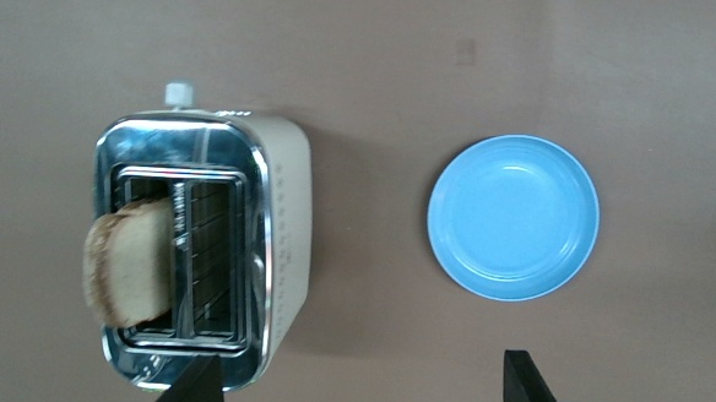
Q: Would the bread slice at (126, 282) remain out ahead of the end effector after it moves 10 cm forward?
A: Yes
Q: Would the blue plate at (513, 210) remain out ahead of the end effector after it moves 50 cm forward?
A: No
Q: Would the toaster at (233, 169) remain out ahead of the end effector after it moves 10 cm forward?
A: Yes
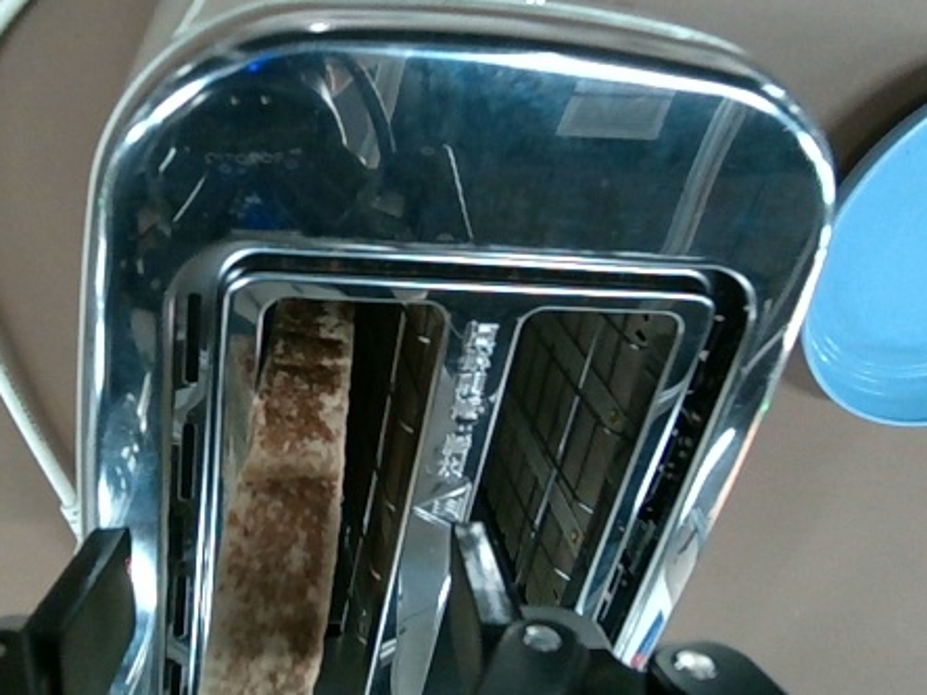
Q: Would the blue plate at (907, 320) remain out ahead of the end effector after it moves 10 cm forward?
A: Yes
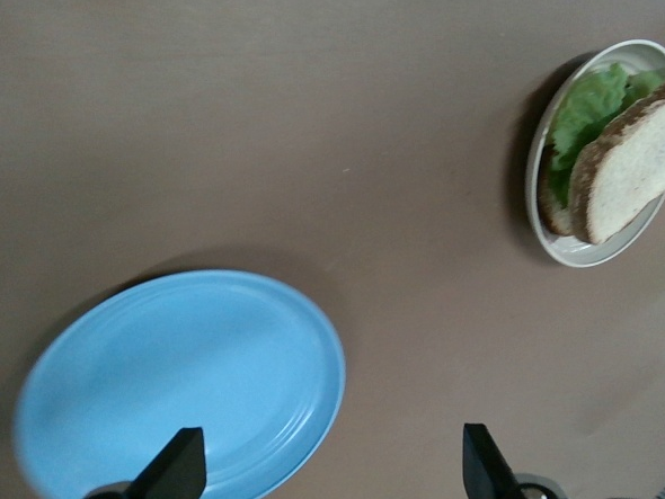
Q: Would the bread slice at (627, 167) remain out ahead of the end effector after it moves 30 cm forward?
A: No
